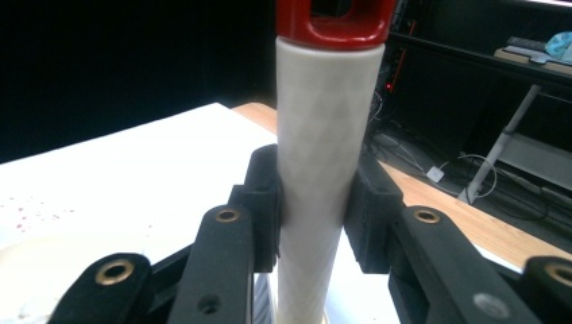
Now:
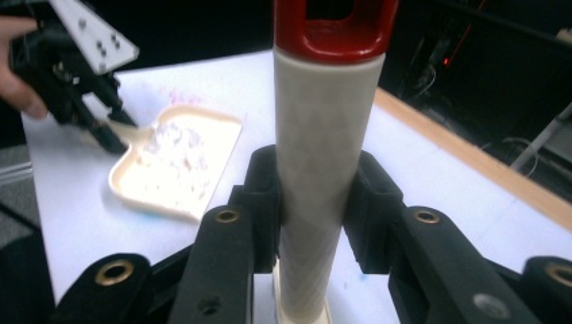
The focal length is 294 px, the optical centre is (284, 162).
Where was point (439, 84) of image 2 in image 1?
[386, 109]
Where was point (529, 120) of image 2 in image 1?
[479, 135]
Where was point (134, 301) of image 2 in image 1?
on the gripper
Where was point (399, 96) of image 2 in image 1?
hidden
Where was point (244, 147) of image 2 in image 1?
hidden
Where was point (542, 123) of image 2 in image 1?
[492, 137]
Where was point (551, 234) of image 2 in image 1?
out of view
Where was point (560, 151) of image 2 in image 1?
[514, 162]
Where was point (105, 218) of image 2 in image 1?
out of view
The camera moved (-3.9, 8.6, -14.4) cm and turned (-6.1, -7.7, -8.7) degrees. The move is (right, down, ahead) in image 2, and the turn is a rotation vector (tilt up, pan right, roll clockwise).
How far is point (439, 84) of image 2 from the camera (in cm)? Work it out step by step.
In image 1: (386, 109)
Lens distortion: small
With the camera's turn undone = (386, 109) rotated by (6.1, 7.7, 8.7) degrees = (446, 92)
Parallax in y = 92 - 84 = 8 px, too small to triangulate
Depth by eye ≈ 183.4 cm
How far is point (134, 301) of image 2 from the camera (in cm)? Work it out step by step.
In image 1: it moves with the camera, so can't triangulate
Depth by eye ≈ 5.3 cm
